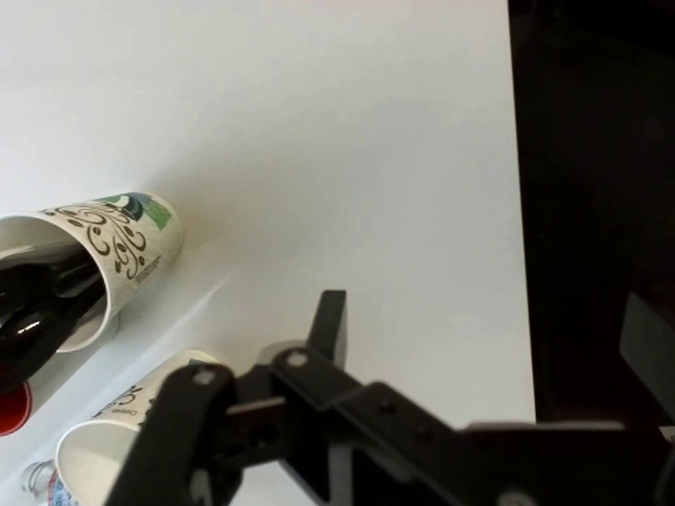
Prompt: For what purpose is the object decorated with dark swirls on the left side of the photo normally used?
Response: It is normally used for holding a beverage to drink.

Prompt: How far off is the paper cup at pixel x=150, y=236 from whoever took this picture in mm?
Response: 355 millimeters.

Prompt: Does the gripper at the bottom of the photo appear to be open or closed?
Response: It appears to be open.

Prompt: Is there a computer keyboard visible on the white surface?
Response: No, there is not.

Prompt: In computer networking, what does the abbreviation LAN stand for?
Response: Local area network.

